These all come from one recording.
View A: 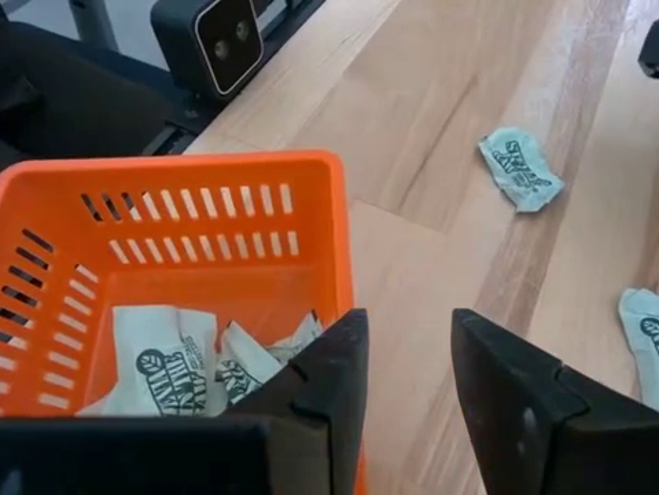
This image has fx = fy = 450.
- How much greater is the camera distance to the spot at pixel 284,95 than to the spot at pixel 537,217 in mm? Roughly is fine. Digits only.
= 47
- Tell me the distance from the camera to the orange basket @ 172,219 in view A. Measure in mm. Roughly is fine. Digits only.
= 171
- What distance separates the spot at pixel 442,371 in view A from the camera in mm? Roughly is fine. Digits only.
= 167
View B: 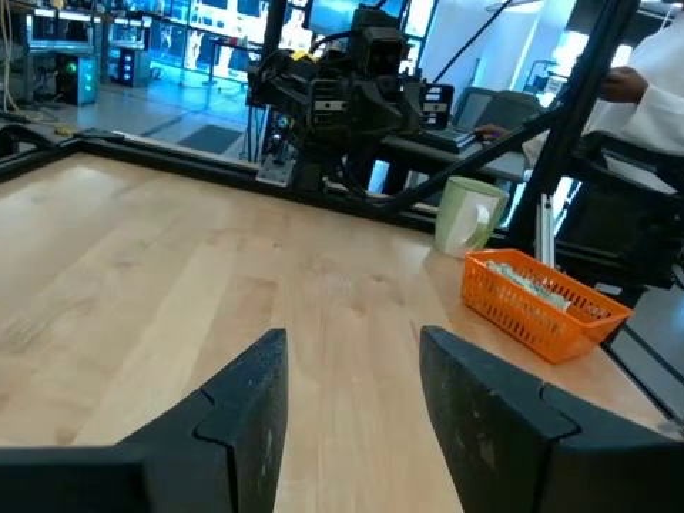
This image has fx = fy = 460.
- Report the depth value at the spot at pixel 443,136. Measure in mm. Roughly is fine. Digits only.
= 1242
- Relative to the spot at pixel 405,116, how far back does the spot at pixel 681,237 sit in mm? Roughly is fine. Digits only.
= 251
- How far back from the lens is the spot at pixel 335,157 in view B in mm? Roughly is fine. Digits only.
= 743
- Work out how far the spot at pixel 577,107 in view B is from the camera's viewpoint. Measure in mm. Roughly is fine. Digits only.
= 703
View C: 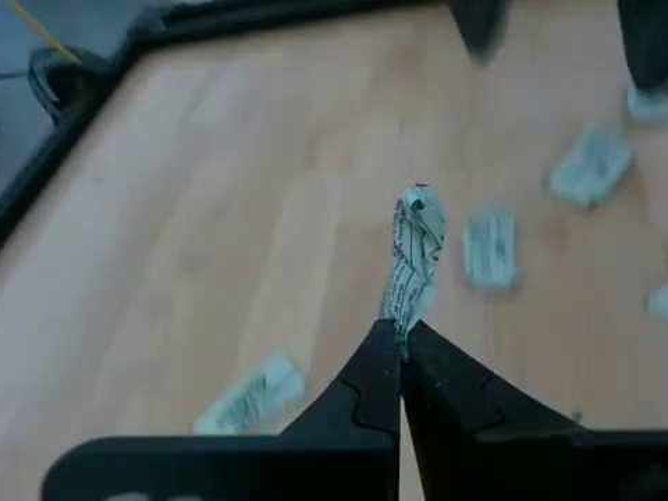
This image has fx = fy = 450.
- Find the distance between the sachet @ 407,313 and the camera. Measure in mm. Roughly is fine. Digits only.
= 108
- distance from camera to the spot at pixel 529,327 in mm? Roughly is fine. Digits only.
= 230
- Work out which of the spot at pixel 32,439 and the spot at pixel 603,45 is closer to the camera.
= spot at pixel 32,439
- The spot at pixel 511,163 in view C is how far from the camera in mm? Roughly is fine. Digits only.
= 300
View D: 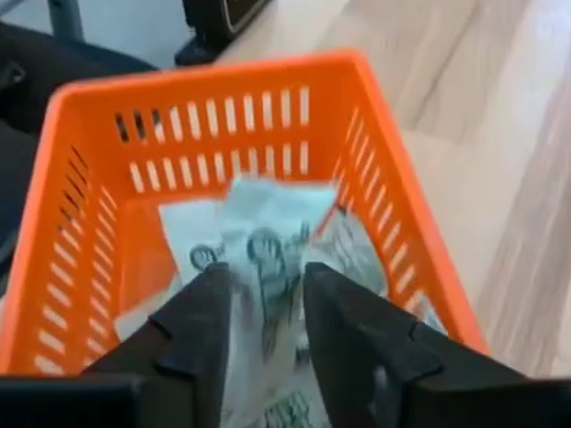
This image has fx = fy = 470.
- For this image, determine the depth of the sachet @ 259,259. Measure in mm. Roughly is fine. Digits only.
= 135
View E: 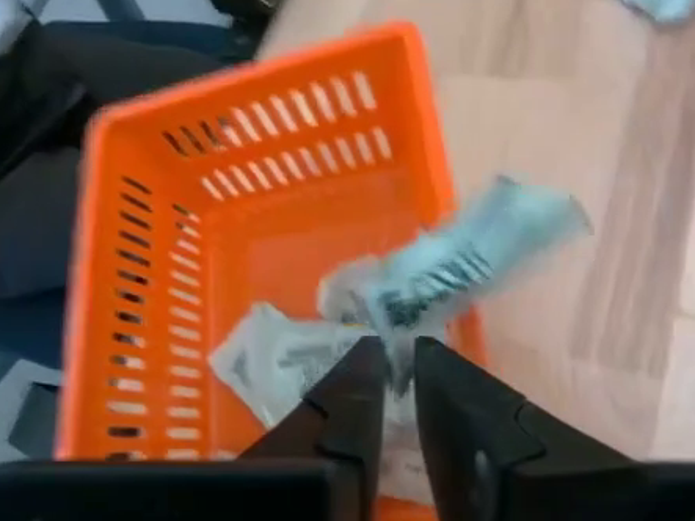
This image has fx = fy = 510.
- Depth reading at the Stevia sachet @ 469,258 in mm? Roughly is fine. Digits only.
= 101
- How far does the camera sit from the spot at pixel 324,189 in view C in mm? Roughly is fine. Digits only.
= 335
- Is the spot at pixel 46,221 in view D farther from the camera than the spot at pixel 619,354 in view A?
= no
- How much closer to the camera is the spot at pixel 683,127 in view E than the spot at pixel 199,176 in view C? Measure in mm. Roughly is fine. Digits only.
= 217
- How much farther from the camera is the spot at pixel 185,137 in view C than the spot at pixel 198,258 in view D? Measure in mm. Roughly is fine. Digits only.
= 286
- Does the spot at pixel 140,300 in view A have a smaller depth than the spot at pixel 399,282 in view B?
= yes
